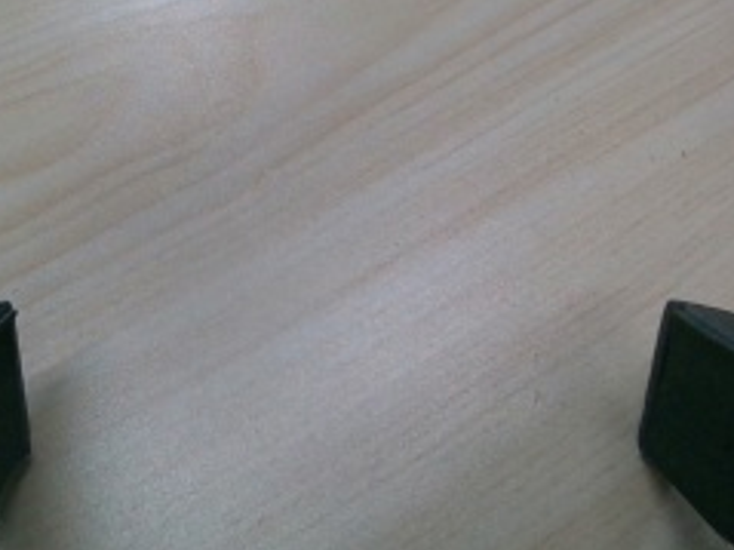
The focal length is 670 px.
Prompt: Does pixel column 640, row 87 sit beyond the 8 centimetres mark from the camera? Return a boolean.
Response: true

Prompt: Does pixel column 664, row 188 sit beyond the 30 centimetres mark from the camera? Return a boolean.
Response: false

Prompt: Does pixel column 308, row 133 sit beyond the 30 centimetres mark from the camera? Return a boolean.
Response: false

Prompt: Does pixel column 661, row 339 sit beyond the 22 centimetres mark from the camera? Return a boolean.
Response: false

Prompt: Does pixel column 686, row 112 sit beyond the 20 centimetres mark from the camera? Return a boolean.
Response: false

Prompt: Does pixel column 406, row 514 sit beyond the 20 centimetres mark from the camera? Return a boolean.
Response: false

